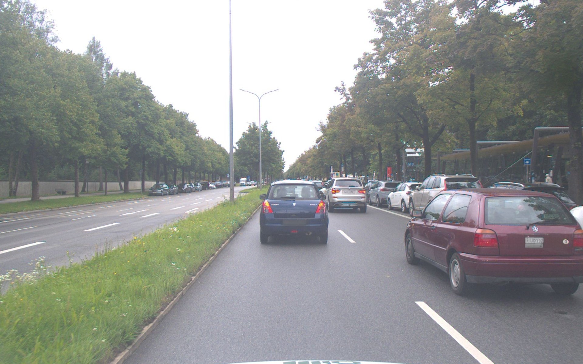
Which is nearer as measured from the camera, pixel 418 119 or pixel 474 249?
pixel 474 249

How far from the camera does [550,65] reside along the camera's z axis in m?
12.7

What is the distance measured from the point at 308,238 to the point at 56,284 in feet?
19.9

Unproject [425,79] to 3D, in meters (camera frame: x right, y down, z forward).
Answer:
(6.62, -4.83, 25.06)

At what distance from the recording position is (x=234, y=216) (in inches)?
635

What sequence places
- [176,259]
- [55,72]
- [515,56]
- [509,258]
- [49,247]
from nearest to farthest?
[509,258] → [176,259] → [49,247] → [515,56] → [55,72]

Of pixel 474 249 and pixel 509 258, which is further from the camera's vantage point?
pixel 474 249

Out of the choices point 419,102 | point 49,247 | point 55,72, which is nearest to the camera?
point 49,247

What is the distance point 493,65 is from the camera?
48.6ft

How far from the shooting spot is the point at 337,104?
59.7m

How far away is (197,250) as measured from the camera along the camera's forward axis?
8.63 meters

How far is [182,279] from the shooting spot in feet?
21.6

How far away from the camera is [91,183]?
77.6m

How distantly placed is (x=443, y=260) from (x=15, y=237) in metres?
13.3

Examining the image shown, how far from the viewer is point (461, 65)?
54.4 feet

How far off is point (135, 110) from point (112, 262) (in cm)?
5420

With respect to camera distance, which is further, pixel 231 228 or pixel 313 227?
pixel 231 228

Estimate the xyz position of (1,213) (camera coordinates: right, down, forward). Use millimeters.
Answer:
(-16269, 1829, 27024)

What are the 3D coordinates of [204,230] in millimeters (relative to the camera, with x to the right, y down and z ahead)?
(-2125, 1131, 11357)

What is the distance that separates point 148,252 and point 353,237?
258 inches

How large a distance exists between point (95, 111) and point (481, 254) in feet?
124

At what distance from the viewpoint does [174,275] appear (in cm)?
665

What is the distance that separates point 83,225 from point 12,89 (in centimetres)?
1334
